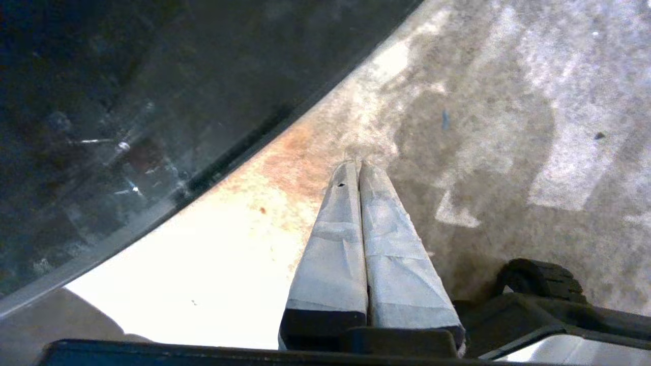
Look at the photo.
depth at the spot at pixel <211, 209> - 554 millimeters
depth of the spot at pixel <167, 317> - 591 millimeters
distance from camera to the spot at pixel <551, 212> - 547 millimeters
the spot at pixel <531, 107> distance from viewpoint - 515 millimeters
the spot at pixel <617, 114> camera distance - 515 millimeters
distance from camera to the spot at pixel <626, 113> - 514 millimeters
the spot at pixel <589, 276> camera distance - 567 millimeters
3D distance between the spot at pixel <167, 317> and the spot at pixel <551, 212> - 696 millimeters
